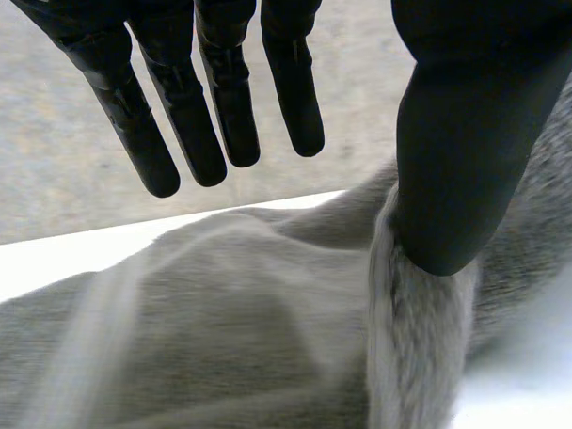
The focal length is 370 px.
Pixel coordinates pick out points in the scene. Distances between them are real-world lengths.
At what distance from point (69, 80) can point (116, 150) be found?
0.396 ft

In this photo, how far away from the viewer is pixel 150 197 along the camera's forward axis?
614 mm

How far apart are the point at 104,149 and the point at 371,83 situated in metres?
0.48

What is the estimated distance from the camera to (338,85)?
0.68 meters

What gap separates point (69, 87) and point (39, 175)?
0.14m

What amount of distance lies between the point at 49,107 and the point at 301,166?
41.2 centimetres

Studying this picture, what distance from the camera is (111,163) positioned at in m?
0.59

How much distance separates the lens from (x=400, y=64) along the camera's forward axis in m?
0.70

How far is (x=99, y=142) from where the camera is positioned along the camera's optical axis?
22.92 inches

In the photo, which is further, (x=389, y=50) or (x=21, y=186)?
(x=389, y=50)

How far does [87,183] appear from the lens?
1.924 feet

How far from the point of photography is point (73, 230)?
58.9 centimetres

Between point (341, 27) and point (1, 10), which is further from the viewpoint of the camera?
point (341, 27)

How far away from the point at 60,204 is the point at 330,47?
526 mm

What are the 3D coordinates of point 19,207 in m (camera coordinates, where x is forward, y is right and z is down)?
(0.565, -0.412, -0.011)

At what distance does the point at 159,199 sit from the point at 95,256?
0.18 metres

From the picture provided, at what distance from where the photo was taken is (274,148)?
0.66m

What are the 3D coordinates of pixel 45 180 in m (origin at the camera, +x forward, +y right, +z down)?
(0.569, -0.373, -0.053)

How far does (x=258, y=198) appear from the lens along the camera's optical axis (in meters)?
0.67

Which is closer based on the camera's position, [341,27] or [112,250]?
[112,250]

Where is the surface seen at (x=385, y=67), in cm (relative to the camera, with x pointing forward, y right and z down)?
(69.5, 18.6, -27.6)
